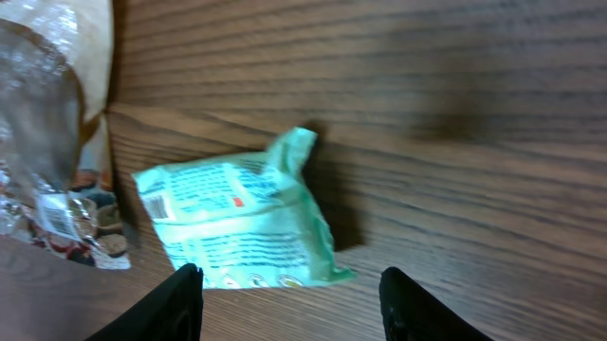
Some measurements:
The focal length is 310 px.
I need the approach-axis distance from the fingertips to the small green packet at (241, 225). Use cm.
5.1 cm
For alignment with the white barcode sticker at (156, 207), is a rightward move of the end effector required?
nope
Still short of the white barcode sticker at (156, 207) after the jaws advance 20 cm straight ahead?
nope
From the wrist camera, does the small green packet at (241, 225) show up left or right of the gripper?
left
